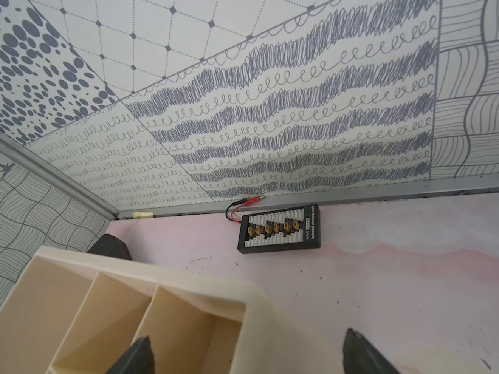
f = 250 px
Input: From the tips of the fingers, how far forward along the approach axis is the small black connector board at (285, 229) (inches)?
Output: 11.7 in
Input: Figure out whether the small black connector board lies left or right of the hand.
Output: Right
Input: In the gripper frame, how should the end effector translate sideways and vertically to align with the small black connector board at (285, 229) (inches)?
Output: Right 2.5 in, down 5.3 in
